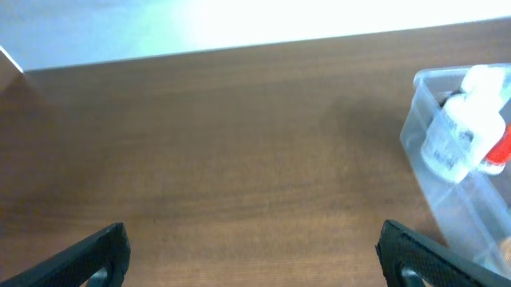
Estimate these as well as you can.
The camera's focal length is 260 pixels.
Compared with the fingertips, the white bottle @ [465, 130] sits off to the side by nine inches to the right.
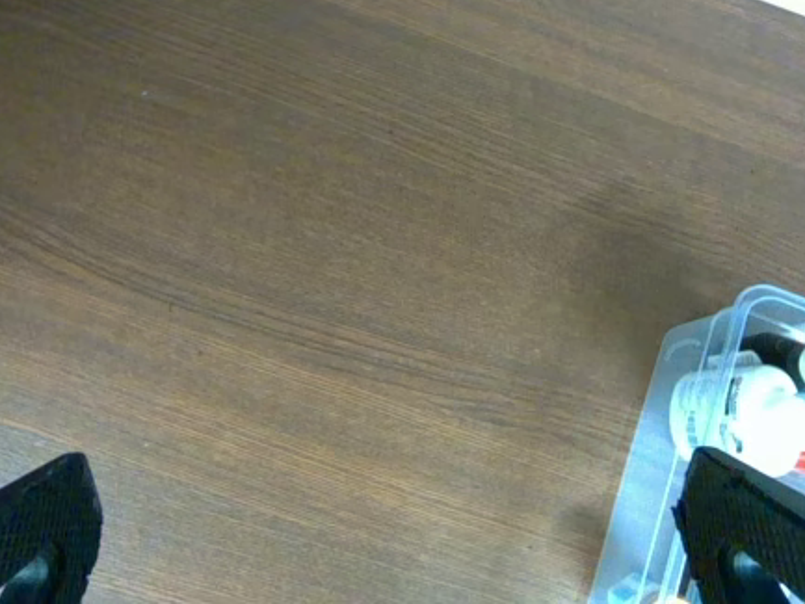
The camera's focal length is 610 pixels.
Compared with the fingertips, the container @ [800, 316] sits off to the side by ten inches to the right.
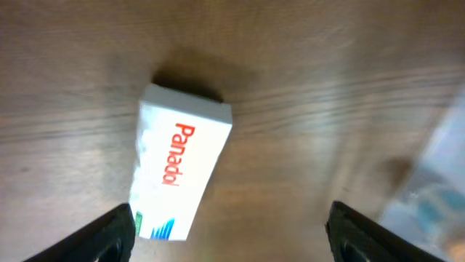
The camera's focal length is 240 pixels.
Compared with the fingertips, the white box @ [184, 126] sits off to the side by one inch to the left.
